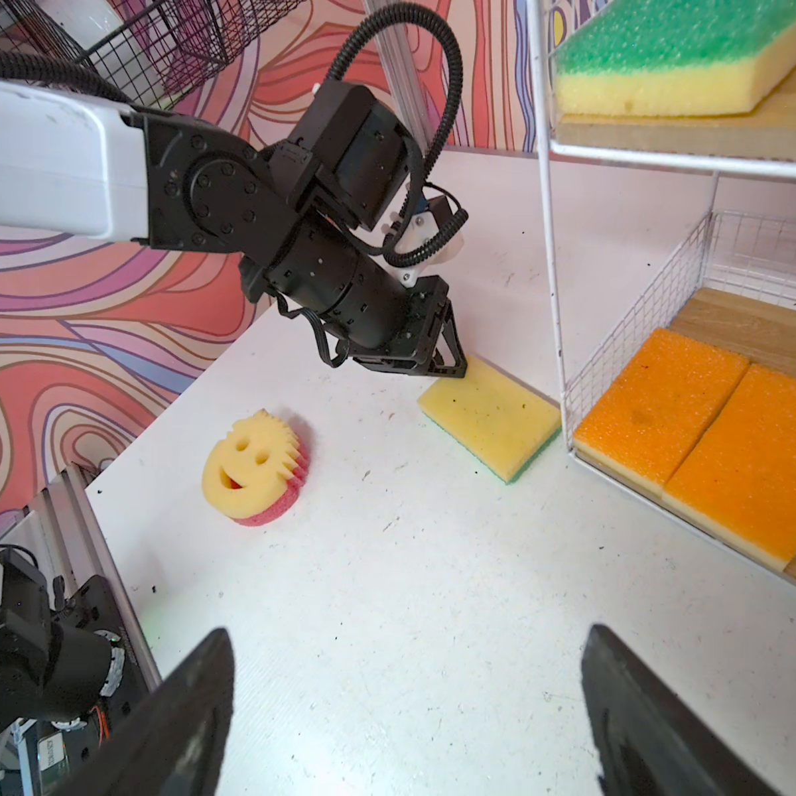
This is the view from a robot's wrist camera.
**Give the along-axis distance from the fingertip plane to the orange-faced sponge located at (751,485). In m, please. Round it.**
0.16 m

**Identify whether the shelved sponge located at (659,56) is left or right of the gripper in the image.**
Right

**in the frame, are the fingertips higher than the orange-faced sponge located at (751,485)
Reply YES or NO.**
NO

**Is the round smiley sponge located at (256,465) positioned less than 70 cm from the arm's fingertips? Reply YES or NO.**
YES

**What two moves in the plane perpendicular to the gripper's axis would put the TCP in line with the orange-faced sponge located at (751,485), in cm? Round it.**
Right by 22 cm and down by 8 cm

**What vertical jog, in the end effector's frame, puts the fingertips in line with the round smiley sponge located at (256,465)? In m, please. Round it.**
Down by 0.16 m

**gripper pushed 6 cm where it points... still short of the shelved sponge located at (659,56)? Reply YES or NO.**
YES

